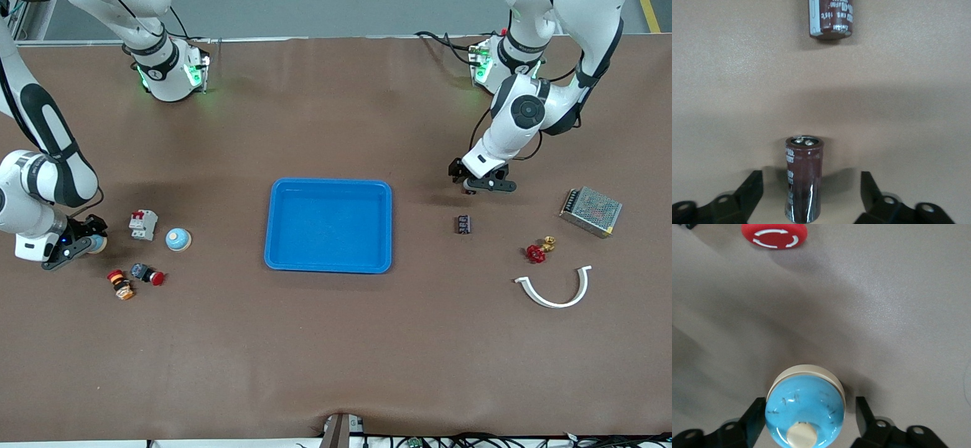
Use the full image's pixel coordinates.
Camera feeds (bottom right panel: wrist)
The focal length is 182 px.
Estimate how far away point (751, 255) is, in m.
0.128
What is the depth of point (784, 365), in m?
0.147
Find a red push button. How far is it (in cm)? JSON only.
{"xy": [775, 234], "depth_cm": 10.4}
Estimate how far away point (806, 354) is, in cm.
14.4
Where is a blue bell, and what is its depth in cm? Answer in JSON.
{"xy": [805, 408], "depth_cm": 11.8}
